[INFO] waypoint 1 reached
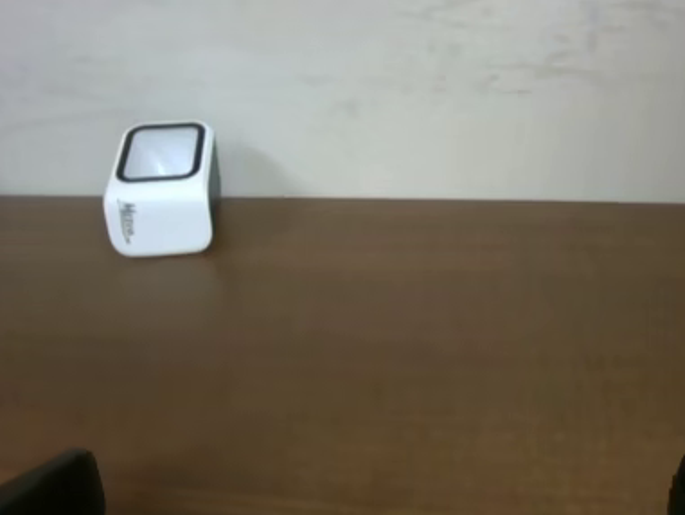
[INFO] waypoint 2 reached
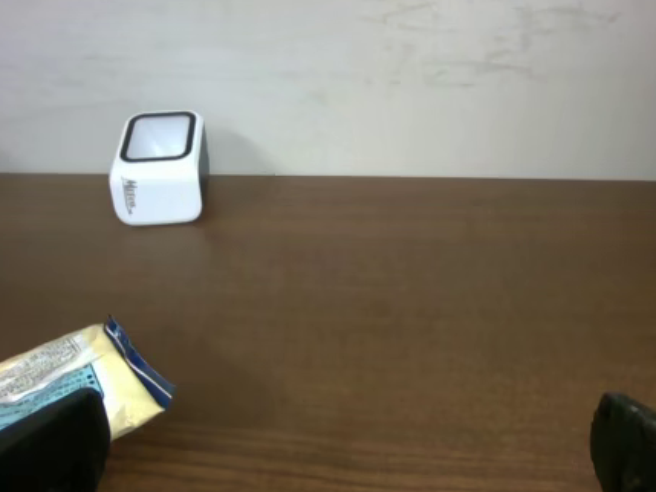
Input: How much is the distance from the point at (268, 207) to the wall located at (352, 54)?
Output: It's about 19.5 centimetres.
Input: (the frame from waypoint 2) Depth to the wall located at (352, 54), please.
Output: Somewhere near 55.0 centimetres.
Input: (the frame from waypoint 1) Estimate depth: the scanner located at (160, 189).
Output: Approximately 51.6 centimetres.
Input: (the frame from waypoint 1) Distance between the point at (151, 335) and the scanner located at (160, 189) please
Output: Best guess: 14.3 centimetres.
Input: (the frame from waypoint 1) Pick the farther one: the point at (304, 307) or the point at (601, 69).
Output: My answer is the point at (601, 69).
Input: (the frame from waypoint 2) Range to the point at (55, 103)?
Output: Maybe 62.4 centimetres.
